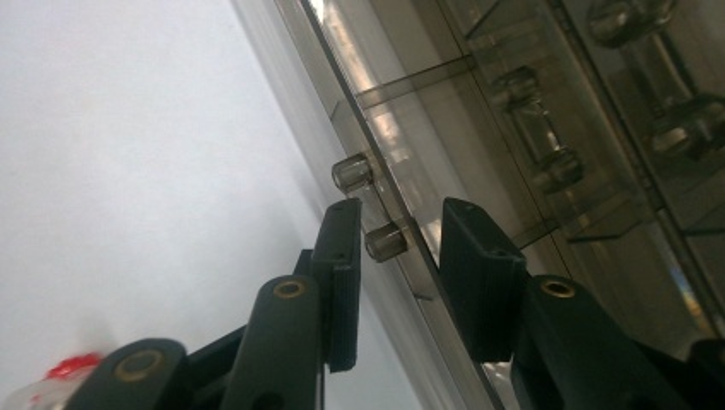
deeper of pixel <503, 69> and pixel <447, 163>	pixel <447, 163>
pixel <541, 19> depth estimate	9 cm
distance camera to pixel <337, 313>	7 cm
